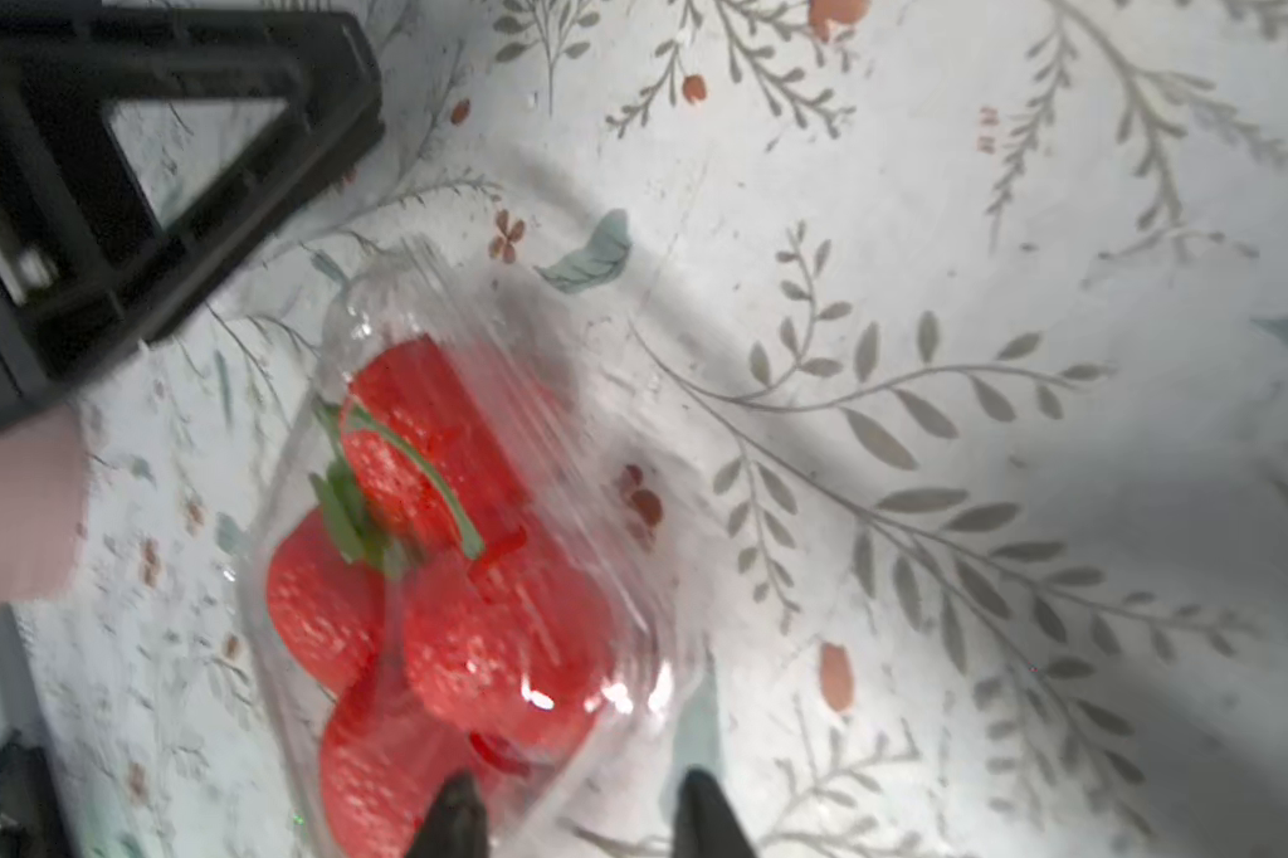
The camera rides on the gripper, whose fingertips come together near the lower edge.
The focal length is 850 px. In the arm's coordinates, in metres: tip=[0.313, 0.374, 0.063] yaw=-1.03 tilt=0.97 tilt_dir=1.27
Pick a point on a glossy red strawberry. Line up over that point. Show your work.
Glossy red strawberry: pixel (318, 593)
Spot straight below the gripper: (824, 738)
Gap right in the picture ≈ -0.089 m
Gap up in the picture ≈ 0.016 m
Picture right, in the arm's axes = (cos(yaw), sin(yaw)) = (cos(-1.03), sin(-1.03)) = (0.515, -0.857)
Picture up, in the arm's axes = (-sin(yaw), cos(yaw)) = (0.857, 0.515)
Move = gap right * picture right + gap up * picture up = -0.089 * (0.515, -0.857) + 0.016 * (0.857, 0.515) = (-0.032, 0.085) m
Goal = tip + move = (0.313, 0.374) + (-0.032, 0.085) = (0.281, 0.459) m
Distance to move = sqrt((-0.032)^2 + 0.085^2) = 0.091 m
Lined up already (within 0.02 m)? 0.091 >= 0.02, so no
